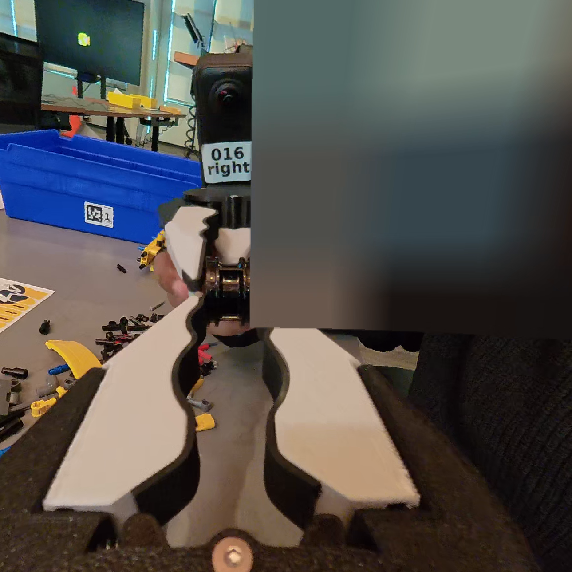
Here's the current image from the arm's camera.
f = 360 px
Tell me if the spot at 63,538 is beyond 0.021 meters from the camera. Yes
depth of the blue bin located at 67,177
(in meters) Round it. 0.46
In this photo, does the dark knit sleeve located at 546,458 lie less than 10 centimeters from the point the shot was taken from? No
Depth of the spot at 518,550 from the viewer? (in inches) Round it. 2
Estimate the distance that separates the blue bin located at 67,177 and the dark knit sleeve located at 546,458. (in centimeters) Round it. 56
